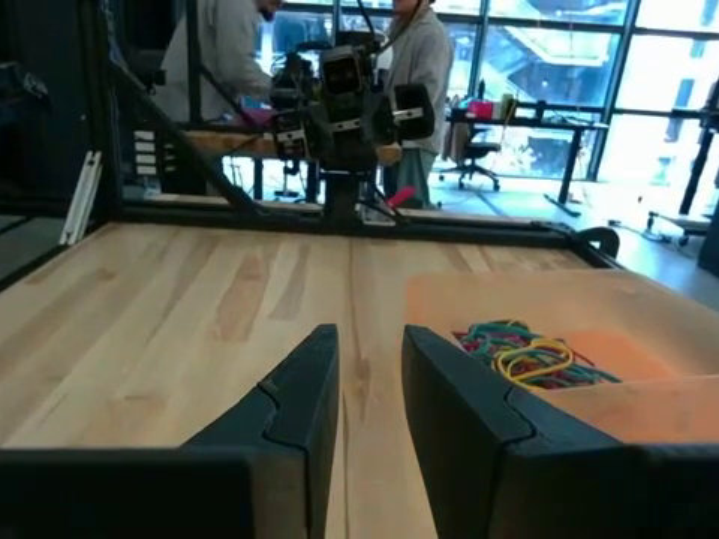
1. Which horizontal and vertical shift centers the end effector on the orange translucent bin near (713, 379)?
right by 0.234 m / down by 0.121 m
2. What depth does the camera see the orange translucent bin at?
about 0.311 m
